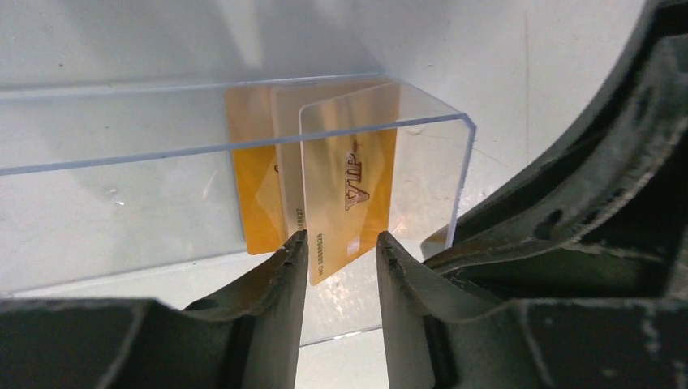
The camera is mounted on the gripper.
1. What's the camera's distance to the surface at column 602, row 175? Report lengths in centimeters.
6.8
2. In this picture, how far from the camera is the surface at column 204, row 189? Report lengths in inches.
6.3
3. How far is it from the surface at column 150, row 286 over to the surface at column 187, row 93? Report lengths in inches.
4.1
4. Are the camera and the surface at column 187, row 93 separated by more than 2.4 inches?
Yes.
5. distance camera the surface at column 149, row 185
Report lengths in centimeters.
15.3
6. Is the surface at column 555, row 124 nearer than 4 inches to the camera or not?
No.
